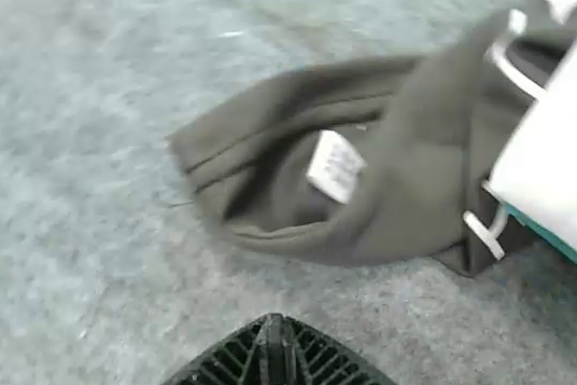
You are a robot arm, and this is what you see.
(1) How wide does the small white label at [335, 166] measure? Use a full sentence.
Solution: Width-wise, the small white label at [335, 166] comes in at 0.013 metres.
